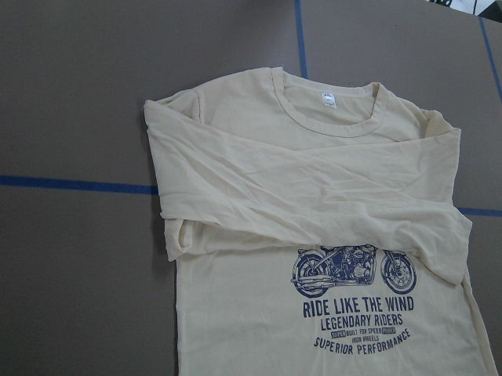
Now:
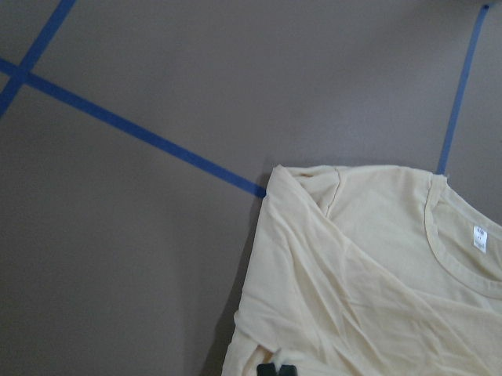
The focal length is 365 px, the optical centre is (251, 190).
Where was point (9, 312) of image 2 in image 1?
out of view
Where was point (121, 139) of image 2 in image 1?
[37, 192]
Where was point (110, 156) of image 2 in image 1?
[34, 208]
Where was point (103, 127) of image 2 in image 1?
[18, 188]
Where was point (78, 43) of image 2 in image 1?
out of view
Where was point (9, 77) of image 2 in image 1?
out of view
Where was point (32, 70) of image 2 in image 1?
out of view
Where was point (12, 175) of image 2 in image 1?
out of view
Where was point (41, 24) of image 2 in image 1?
out of view
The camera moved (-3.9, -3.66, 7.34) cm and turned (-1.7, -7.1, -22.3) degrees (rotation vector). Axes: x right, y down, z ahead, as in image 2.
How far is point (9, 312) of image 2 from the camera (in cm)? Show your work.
Same point in image 1: out of view, so can't triangulate
Depth ~ 26.1 cm
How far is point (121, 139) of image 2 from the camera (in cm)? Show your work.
Same point in image 1: (37, 192)
Lens distortion: small
Without the rotation = (37, 192) rotated by (1.7, 7.1, 22.3) degrees = (108, 113)
Parallax in y = 113 - 139 = -26 px
Pixels from centre = 113 - 190 = -77 px
Depth = (focal length * move down - pixels from centre * move ahead) / parallax = (365 * (-3.66) - (-77) * 7.34) / (-26) = (-1335.9 - (-565.18)) / (-26) = -770.72 / (-26) = 29.6 cm
